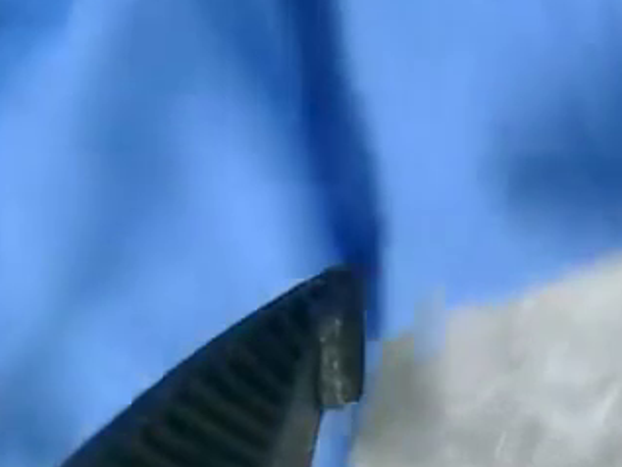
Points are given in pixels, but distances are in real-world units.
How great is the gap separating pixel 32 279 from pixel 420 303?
0.069m

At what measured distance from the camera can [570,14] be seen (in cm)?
13.0

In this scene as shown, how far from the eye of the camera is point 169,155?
14.6cm

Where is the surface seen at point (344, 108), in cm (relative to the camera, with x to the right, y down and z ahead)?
(0.5, -2.1, 14.8)

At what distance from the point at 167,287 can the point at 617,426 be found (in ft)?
0.312

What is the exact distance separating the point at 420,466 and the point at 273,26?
0.110 m

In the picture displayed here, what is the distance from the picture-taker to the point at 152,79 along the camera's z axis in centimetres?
13.8

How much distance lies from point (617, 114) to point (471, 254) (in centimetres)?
3.9

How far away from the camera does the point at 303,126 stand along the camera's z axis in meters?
0.147

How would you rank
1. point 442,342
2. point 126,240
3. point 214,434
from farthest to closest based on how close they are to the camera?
point 442,342
point 126,240
point 214,434

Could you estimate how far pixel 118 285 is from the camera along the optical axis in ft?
0.527

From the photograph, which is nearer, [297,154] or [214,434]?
[214,434]

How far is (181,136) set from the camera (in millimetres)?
144

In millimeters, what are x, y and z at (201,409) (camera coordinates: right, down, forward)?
(-12, 19, 103)

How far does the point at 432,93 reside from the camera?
0.470 feet

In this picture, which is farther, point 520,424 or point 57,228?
point 520,424

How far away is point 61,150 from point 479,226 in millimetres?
71

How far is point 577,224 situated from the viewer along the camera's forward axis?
15.2 cm

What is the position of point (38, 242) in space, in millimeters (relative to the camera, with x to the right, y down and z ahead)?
(-44, 1, 154)

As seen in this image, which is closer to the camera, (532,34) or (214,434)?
(214,434)

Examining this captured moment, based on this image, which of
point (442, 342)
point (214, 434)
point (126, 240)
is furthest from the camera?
point (442, 342)

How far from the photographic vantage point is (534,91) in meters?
0.139
